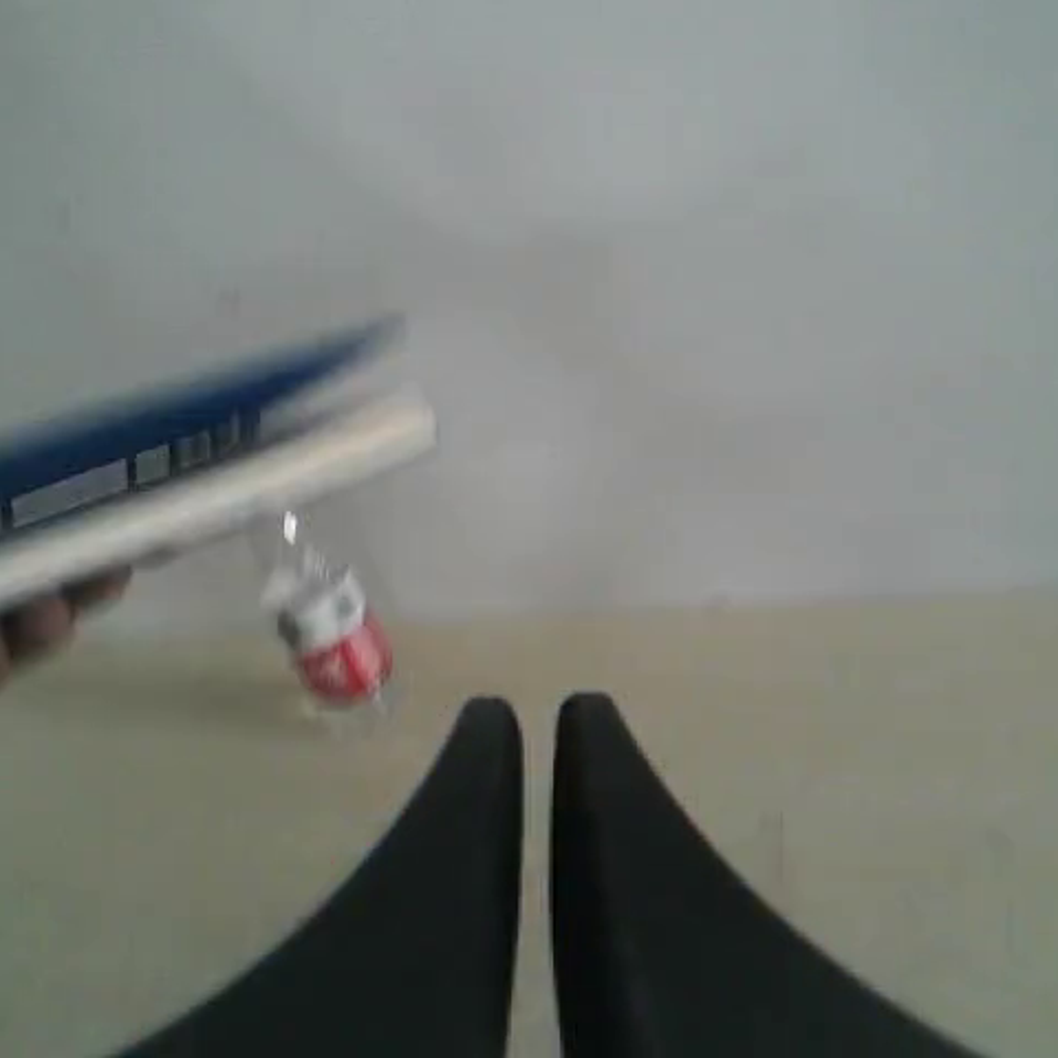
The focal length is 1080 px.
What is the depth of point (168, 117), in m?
0.715
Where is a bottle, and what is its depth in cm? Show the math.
Location: (329, 629)
Edges: (280, 635), (366, 600)
Size in pixels = √((366 - 280)² + (635 - 600)²) = 93 px
Real size ≈ 6.5 cm
Depth = focal length · real size / size in pixels = 1080 · 6.5 / 93 = 75.5 cm
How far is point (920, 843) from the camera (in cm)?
56.9
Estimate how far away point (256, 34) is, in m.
0.668
